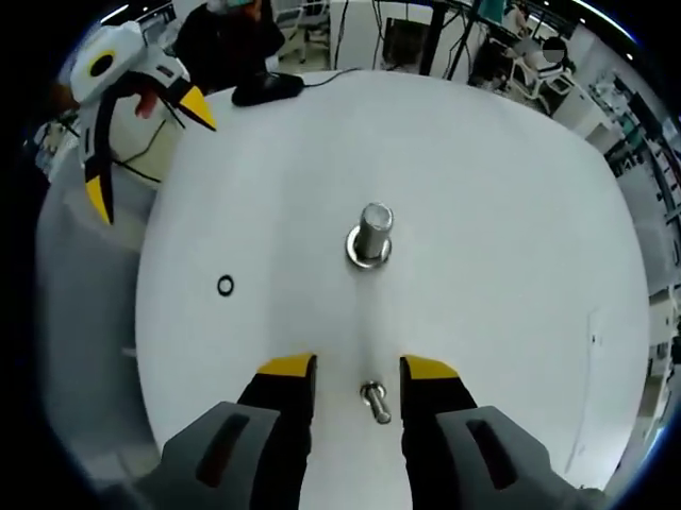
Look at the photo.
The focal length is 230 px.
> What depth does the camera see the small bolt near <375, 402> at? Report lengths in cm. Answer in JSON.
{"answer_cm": 12}
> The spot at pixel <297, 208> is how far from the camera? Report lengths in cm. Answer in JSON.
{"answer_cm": 20}
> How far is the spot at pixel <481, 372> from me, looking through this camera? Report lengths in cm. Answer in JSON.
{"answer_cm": 16}
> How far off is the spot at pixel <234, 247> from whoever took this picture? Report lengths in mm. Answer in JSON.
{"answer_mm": 189}
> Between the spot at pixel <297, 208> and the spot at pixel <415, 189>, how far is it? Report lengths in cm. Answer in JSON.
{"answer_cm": 12}
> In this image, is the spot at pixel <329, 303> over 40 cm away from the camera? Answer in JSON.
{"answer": false}
